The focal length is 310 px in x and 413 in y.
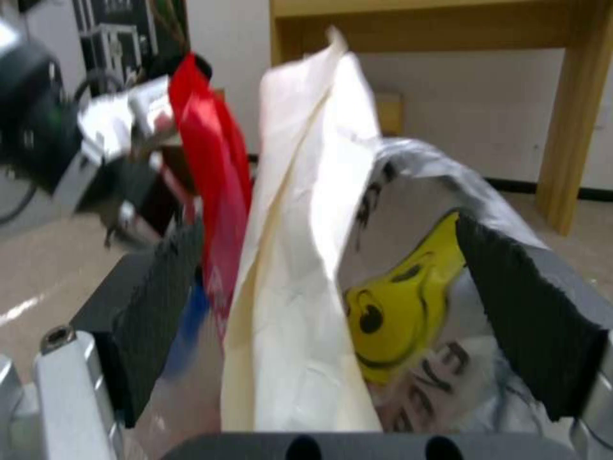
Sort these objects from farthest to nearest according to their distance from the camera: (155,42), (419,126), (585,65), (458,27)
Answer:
(155,42)
(419,126)
(458,27)
(585,65)

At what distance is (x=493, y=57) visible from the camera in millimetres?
1669

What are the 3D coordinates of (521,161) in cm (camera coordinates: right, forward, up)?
(121.1, 173.7, 29.7)

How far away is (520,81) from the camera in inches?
64.92

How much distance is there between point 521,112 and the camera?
1.681 m

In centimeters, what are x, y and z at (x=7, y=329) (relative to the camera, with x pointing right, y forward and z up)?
(-83.8, 86.4, -20.7)

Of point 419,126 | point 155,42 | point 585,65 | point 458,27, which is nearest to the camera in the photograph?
point 585,65

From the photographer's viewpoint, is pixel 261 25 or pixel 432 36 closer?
pixel 432 36

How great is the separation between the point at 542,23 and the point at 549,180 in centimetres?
55.1

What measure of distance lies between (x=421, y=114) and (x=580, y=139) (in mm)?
802

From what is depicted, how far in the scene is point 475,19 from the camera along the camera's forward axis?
150.4cm

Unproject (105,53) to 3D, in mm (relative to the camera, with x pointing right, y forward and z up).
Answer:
(-1534, 2331, 1010)

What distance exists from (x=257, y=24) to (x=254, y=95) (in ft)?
1.137

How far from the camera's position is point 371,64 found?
1.900 meters

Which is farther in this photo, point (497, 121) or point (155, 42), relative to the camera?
point (155, 42)

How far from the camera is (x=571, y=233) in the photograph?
1.362m

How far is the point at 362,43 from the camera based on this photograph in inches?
68.54

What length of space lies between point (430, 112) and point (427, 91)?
0.098 meters

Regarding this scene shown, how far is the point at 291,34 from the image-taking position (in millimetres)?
1662

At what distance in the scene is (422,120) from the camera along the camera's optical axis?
188.6cm

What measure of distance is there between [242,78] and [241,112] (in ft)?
0.585

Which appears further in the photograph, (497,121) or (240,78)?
(240,78)

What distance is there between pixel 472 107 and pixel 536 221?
60.5 centimetres
